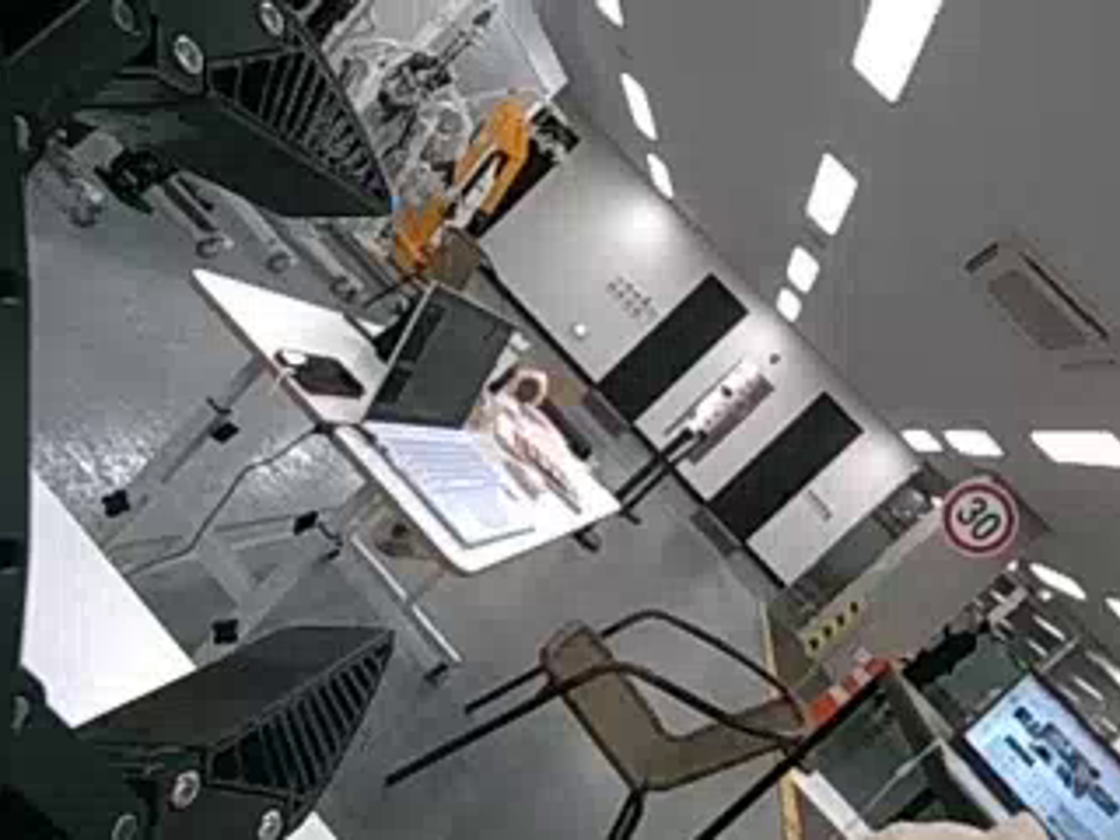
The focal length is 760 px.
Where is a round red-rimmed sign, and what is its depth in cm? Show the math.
Position in the image: (981, 512)
Edge pixels: (952, 490), (1011, 549)
Apparent span = √((1011 - 952)² + (549 - 490)²) = 83 px
Real span ≈ 50.6 cm
Depth = focal length · real span / apparent span = 760 · 50.6 / 83 = 463.3 cm
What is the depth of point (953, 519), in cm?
457.3
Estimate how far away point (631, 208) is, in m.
9.199
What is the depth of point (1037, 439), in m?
5.637
